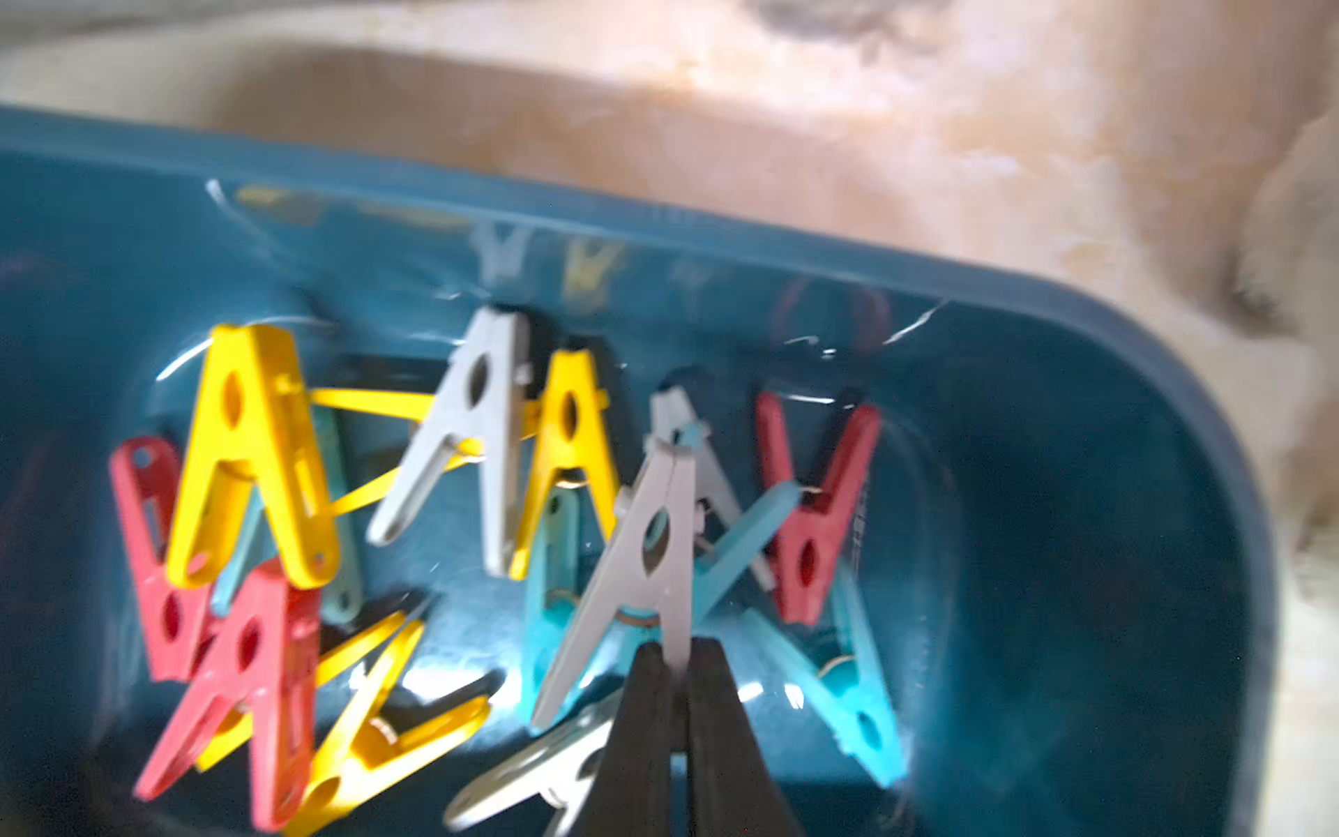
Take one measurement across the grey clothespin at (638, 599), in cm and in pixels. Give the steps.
Real size ≈ 2.3 cm
Endpoints: (591, 580), (691, 621)
Apparent size = √((691 − 591)² + (621 − 580)²) = 108 px
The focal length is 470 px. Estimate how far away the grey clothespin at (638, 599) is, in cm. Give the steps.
Distance from the camera = focal length × real size ÷ apparent size = 470 × 2.3 ÷ 108 = 10.0 cm
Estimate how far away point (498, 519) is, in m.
0.106
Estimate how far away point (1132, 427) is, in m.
0.081
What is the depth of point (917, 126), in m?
0.136
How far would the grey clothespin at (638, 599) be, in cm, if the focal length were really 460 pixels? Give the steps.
Distance from the camera = focal length × real size ÷ apparent size = 460 × 2.3 ÷ 108 = 9.8 cm
